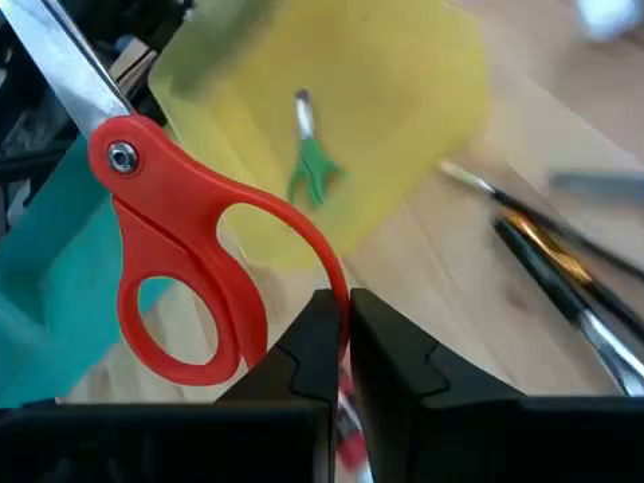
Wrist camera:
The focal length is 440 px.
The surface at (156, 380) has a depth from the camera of 0.39 metres.
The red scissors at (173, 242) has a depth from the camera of 0.10 metres.
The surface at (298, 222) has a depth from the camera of 0.10 metres.
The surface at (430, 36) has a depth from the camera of 0.31 metres.
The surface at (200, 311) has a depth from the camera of 0.38 metres.
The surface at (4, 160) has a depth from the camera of 0.45 metres.
